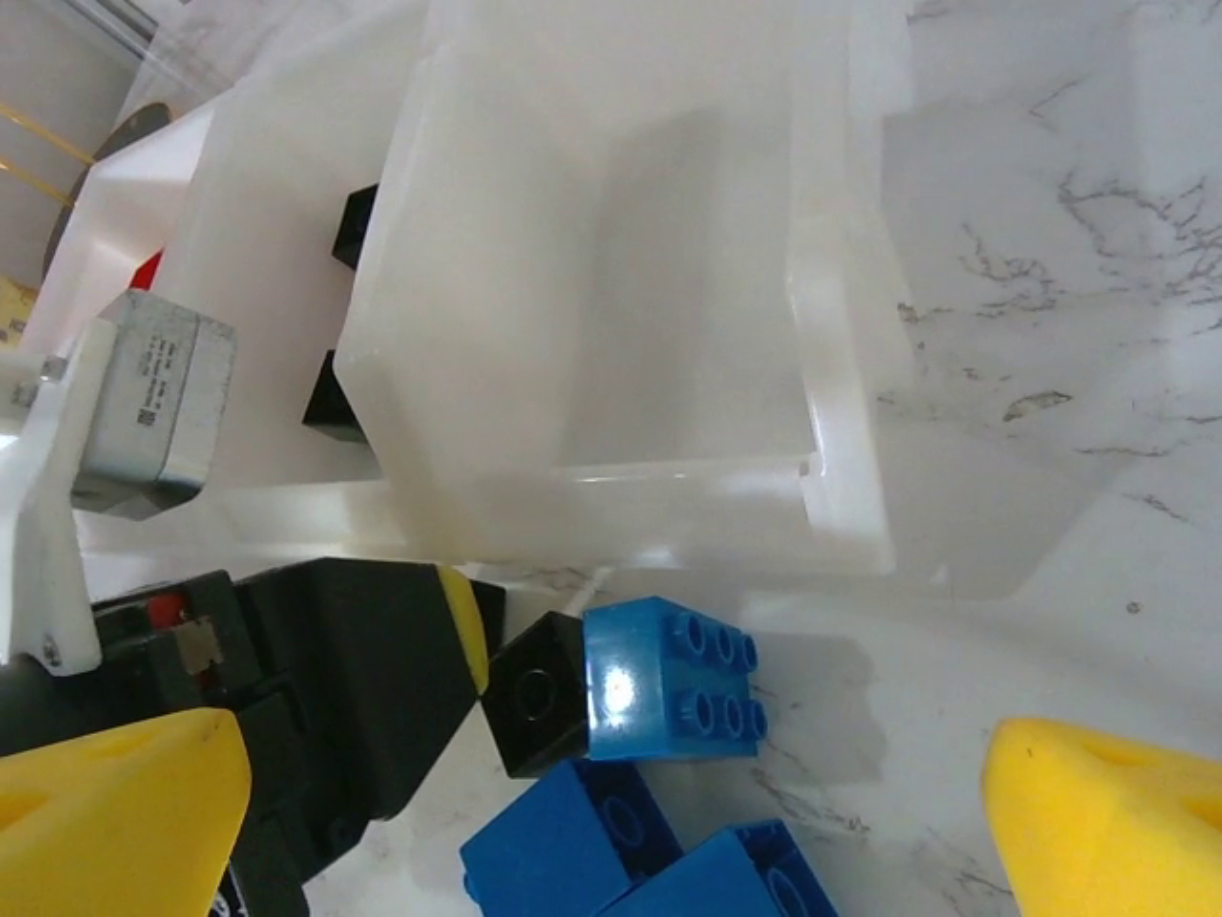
Were the marble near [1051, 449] exchanged with an item placed at the very middle of the picture, in which direction, left or right, would the marble be carried?

left

To find the marble in a copy of this photo flipped top-to-bottom, should you look on the right or left?

right

If the image is revealed gradually from the bottom up, which of the blue plastic brick near [669, 669] or the marble appears first?

the blue plastic brick

Turn the image a quarter turn counterclockwise. Which of the blue plastic brick near [669, 669] or the marble would then be further left?

the marble

